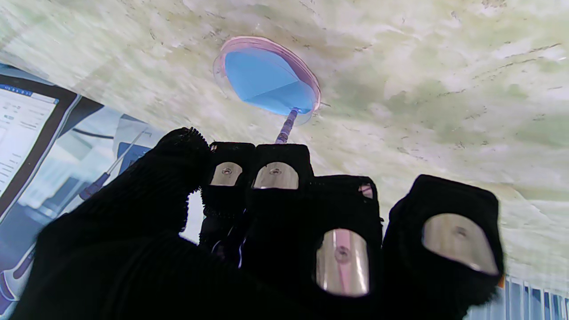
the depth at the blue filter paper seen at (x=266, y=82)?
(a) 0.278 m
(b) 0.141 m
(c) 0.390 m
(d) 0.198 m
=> (d) 0.198 m
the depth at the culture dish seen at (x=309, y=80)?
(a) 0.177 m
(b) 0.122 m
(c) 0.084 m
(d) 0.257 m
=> (a) 0.177 m
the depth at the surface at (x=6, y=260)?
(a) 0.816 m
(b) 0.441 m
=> (b) 0.441 m
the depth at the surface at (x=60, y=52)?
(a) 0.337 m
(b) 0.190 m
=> (a) 0.337 m
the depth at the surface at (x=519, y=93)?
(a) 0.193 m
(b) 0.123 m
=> (b) 0.123 m
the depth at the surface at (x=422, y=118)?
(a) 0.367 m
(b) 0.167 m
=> (b) 0.167 m
